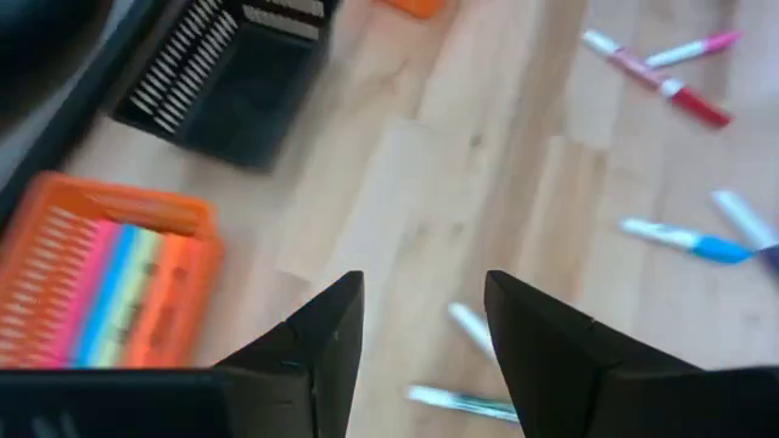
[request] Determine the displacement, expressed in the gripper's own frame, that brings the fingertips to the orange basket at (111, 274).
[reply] left 19.8 cm, down 6.6 cm, forward 13.6 cm
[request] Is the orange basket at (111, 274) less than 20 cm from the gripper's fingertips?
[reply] no
